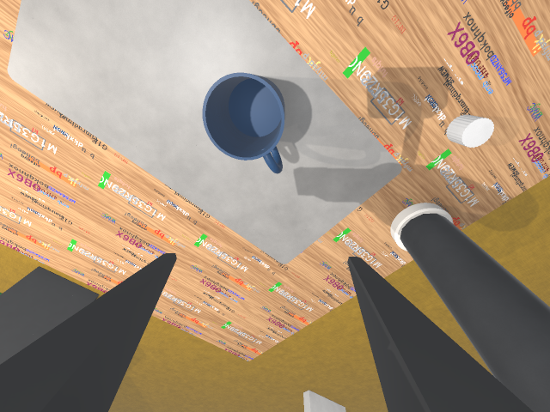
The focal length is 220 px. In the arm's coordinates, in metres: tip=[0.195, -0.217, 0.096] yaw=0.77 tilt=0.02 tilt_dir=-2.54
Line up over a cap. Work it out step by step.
Cap: pixel (470, 130)
Where the gripper would land: (273, 169)
Gap right in the picture ≈ 0.241 m
Gap up in the picture ≈ 0.035 m
Picture right, in the arm's axes = (cos(yaw), sin(yaw)) = (cos(0.77), sin(0.77)) = (0.718, 0.696)
Picture up, in the arm's axes = (-sin(yaw), cos(yaw)) = (-0.696, 0.718)
Move = gap right × picture right + gap up × picture up = 0.241 × (0.718, 0.696) + 0.035 × (-0.696, 0.718) = (0.149, 0.193) m
Target = tip + move = (0.195, -0.217) + (0.149, 0.193) = (0.344, -0.024) m
Distance to move = √(0.149² + 0.193²) = 0.244 m
Lined up before the move (within 0.02 m)? 0.244 ≥ 0.02, so no
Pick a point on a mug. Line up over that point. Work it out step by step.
Mug: pixel (246, 118)
Where the gripper would land: (273, 169)
Gap right in the picture ≈ -0.041 m
Gap up in the picture ≈ 0.044 m
Picture right, in the arm's axes = (cos(yaw), sin(yaw)) = (cos(0.77), sin(0.77)) = (0.718, 0.696)
Picture up, in the arm's axes = (-sin(yaw), cos(yaw)) = (-0.696, 0.718)
Move = gap right × picture right + gap up × picture up = -0.041 × (0.718, 0.696) + 0.044 × (-0.696, 0.718) = (-0.060, 0.003) m
Target = tip + move = (0.195, -0.217) + (-0.060, 0.003) = (0.135, -0.214) m
Distance to move = √((-0.060)² + 0.003²) = 0.060 m
Lined up before the move (within 0.02 m)? 0.060 ≥ 0.02, so no
